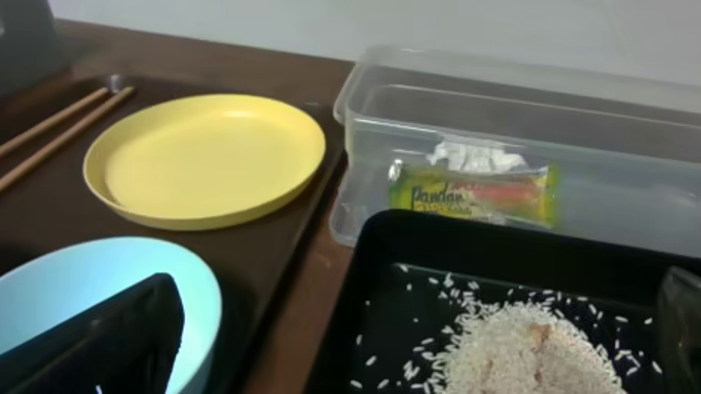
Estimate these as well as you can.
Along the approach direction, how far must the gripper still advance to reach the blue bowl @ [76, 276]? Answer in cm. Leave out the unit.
12.5
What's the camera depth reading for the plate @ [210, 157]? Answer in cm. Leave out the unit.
40.5
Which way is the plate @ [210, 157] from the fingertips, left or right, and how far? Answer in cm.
left: 16.9
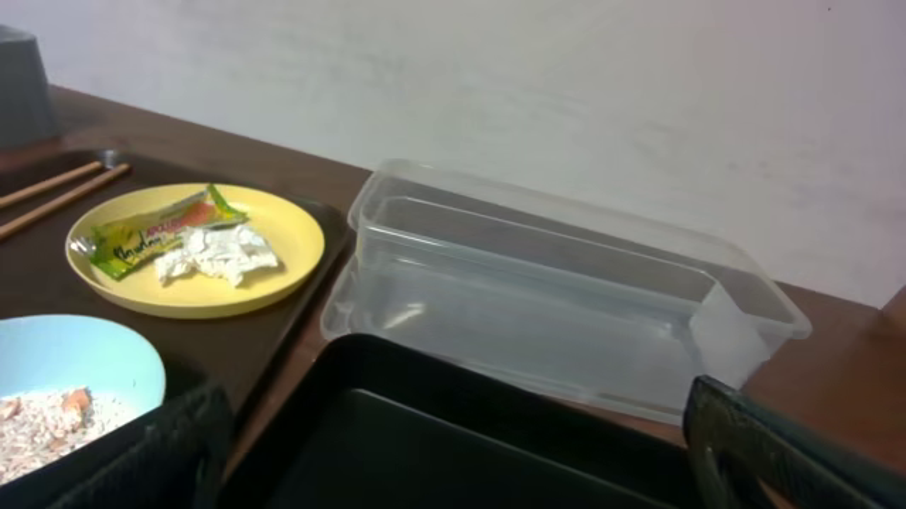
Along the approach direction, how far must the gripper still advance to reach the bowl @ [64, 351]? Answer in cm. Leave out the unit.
12.1
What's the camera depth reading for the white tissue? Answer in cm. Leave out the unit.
35.3
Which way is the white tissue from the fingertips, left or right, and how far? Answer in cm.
left: 17.5
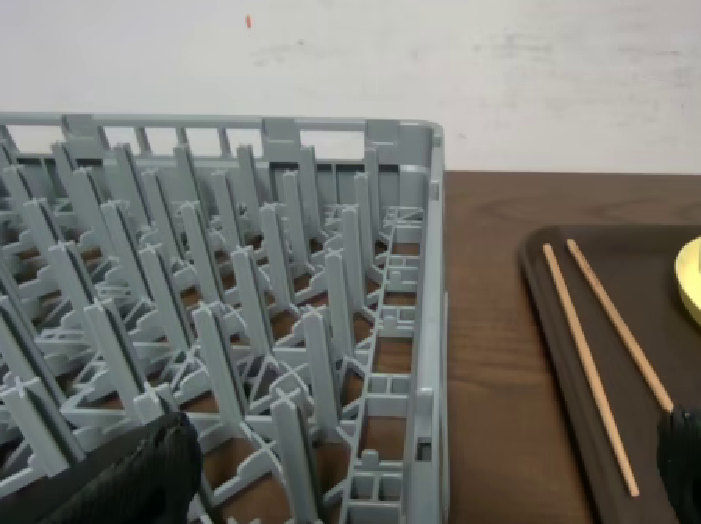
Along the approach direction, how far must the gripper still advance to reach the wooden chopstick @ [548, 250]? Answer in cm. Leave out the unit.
33.3
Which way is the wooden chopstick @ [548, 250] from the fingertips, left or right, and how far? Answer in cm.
right: 11.0
